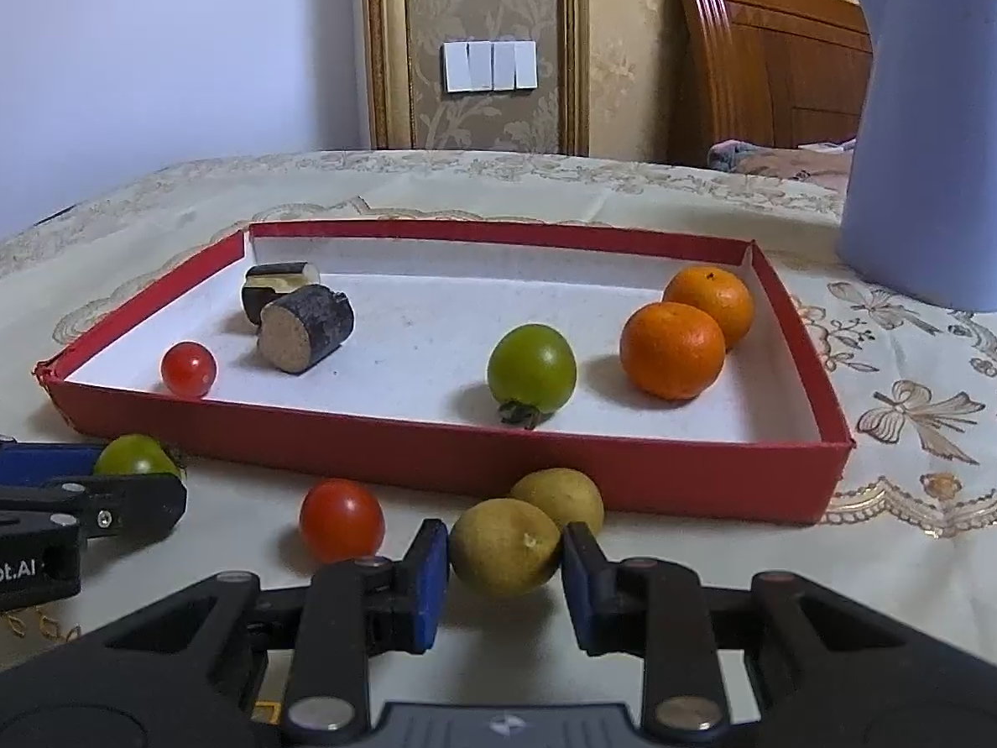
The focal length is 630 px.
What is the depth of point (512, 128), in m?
1.07
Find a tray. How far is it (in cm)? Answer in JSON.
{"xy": [650, 465], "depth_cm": 18.4}
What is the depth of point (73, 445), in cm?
18.4
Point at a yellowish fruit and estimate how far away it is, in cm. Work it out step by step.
Position in the image: (502, 545)
Edges: (504, 499), (504, 597)
Size in the image = 597 - 499 = 98 px
True size ~ 2.3 cm
Depth = focal length * true size / size in the image = 630 * 2.3 / 98 = 14.8 cm
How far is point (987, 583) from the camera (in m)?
0.15
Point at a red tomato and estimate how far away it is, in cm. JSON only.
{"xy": [338, 515], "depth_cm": 17.1}
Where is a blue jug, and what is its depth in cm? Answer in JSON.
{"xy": [944, 211], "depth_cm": 32.5}
